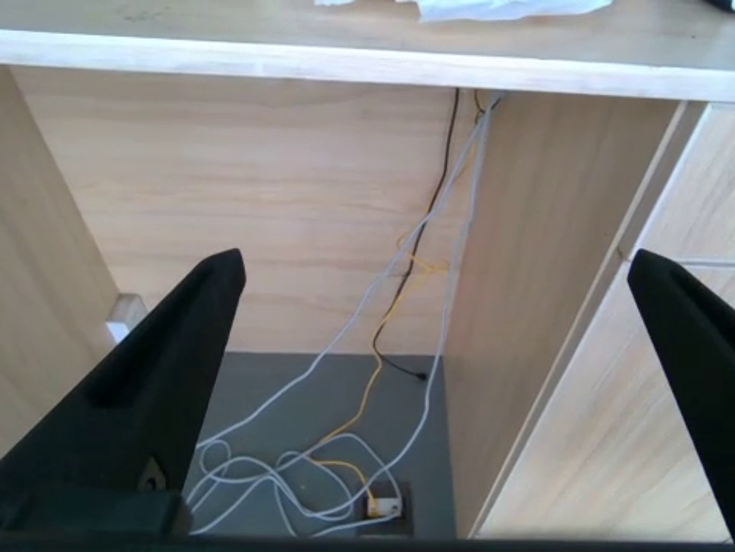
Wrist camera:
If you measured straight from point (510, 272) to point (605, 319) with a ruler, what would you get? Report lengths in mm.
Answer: 254
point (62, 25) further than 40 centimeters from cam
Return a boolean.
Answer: false
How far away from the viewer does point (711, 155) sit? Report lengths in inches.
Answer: 11.2
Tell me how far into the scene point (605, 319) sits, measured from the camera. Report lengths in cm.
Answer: 39.8
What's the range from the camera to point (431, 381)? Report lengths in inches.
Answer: 47.8
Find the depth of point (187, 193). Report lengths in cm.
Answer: 96.7
